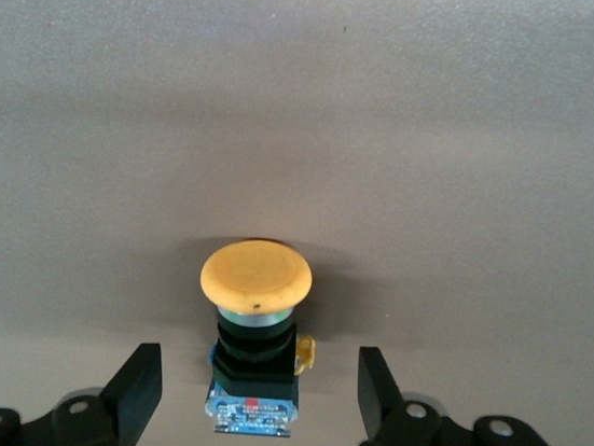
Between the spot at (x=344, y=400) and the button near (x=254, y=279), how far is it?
I get 0.095 metres.

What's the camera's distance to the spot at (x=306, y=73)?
Close to 0.135 metres.

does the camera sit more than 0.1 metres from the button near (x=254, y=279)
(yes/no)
Yes

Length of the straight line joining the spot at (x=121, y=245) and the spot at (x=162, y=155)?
Estimated: 0.043 metres.

